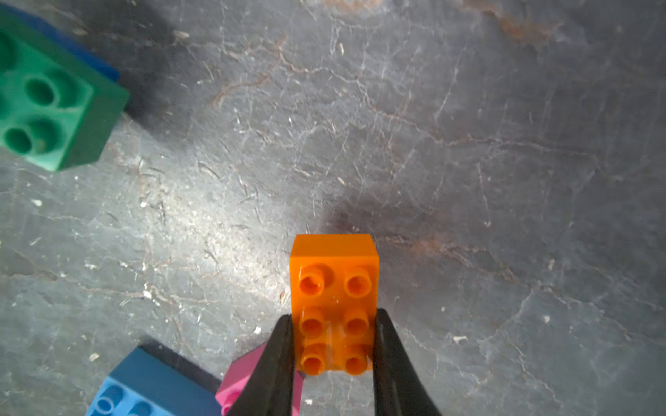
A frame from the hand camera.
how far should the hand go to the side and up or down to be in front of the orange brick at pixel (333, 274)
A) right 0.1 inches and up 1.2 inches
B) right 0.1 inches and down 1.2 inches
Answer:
A)
